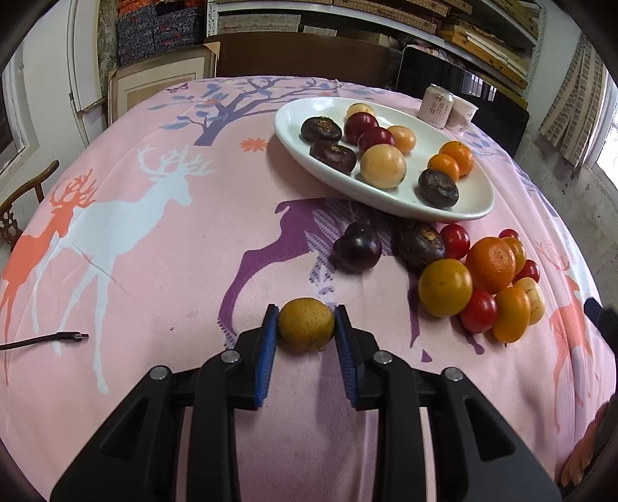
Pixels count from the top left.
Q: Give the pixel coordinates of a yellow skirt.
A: not found
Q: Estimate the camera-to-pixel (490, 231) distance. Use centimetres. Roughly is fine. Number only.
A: 20
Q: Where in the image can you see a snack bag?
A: not in view
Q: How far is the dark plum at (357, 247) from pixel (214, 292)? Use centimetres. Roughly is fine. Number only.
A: 9
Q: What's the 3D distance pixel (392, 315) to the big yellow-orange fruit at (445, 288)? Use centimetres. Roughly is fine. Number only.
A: 4
